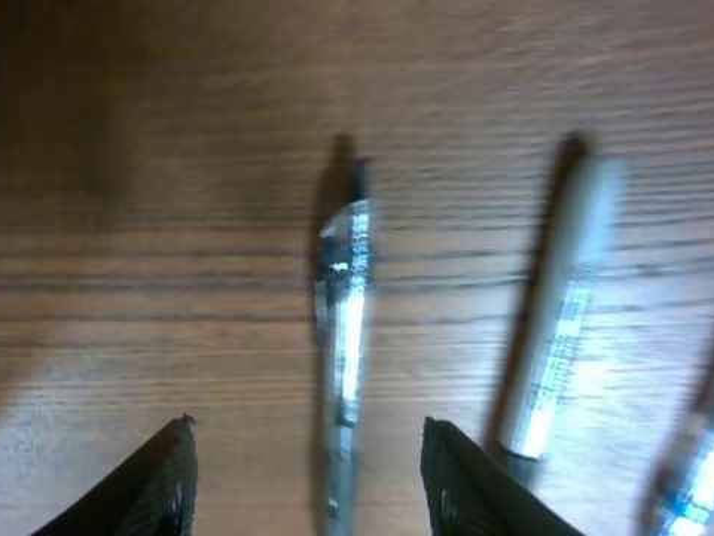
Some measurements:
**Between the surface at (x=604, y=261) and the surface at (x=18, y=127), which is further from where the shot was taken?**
The surface at (x=604, y=261) sits farther back.

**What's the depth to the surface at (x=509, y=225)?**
Roughly 13cm.

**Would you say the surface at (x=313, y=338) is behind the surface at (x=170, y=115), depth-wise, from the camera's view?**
Yes.

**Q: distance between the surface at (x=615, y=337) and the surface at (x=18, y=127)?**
Close to 17cm.

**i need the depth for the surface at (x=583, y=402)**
15cm from the camera.

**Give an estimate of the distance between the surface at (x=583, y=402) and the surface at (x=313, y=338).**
Best guess: 9cm.

